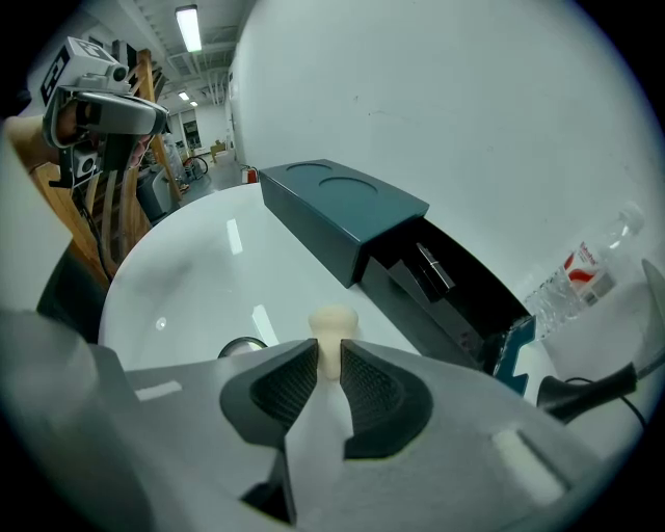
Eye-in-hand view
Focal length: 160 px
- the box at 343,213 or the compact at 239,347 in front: the compact
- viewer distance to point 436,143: 19.9 centimeters
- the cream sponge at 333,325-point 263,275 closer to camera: the cream sponge at 333,325
